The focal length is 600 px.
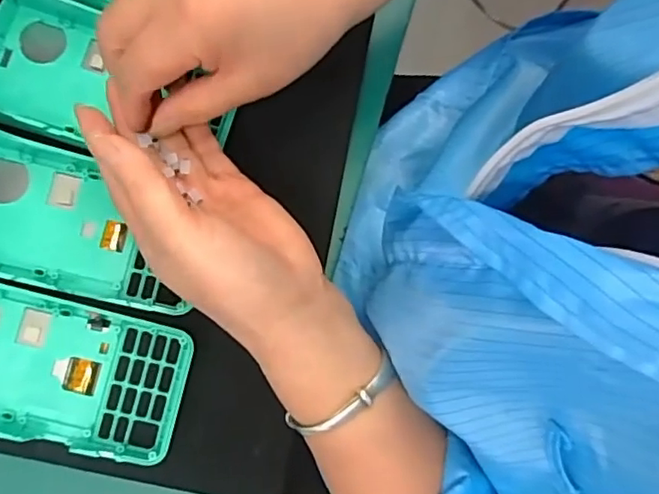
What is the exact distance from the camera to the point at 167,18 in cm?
25.0

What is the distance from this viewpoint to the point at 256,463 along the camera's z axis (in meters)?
0.325

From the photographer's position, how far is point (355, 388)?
27.6 centimetres

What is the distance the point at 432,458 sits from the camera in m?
0.282

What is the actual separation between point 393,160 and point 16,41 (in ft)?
0.827

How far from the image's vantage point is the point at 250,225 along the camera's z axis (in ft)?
0.951

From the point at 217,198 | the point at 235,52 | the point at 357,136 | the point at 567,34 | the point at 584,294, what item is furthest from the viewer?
the point at 567,34

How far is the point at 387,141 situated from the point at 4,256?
0.261 m

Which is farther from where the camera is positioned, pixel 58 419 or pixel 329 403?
pixel 58 419

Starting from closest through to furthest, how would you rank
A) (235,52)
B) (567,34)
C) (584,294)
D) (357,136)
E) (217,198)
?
(584,294) < (235,52) < (217,198) < (357,136) < (567,34)

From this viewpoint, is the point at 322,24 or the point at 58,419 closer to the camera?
the point at 322,24

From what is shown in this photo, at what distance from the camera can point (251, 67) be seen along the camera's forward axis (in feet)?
0.880

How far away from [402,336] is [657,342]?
0.118 metres

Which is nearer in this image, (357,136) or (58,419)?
(58,419)

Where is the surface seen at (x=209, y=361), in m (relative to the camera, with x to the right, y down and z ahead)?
(-0.066, 0.063, 0.321)

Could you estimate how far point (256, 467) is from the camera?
0.324 meters

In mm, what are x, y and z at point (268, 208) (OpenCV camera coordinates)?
(-31, -20, 302)

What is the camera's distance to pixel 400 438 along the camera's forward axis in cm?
27.8

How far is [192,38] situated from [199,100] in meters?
0.035

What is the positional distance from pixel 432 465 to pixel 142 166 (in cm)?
19.0

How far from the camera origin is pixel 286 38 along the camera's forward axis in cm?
26.6

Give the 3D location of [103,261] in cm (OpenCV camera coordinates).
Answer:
(-12.9, 0.8, 33.1)

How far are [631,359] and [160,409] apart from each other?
24.2 cm
